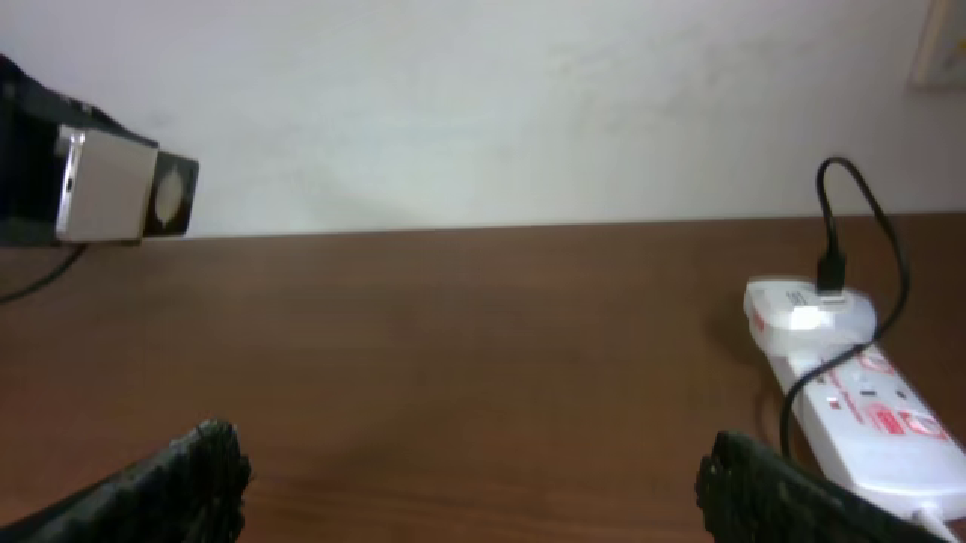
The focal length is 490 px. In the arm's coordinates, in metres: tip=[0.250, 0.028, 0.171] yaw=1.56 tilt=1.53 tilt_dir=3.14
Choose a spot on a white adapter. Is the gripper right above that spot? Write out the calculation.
White adapter: pixel (886, 451)
Spot straight below the gripper: below the image
Gap right in the image ≈ 0.201 m
Gap up in the image ≈ 0.118 m
Image right, in the arm's axes = (cos(yaw), sin(yaw)) = (cos(1.56), sin(1.56)) = (0.011, 1.000)
Image up, in the arm's axes = (-sin(yaw), cos(yaw)) = (-1.000, 0.011)
Move = gap right × image right + gap up × image up = 0.201 × (0.011, 1.000) + 0.118 × (-1.000, 0.011) = (-0.116, 0.202) m
Target = tip + move = (0.250, 0.028) + (-0.116, 0.202) = (0.134, 0.230) m
Length of the move = √((-0.116)² + 0.202²) = 0.233 m
Lined up (within 0.02 m)? 0.233 ≥ 0.02, so no
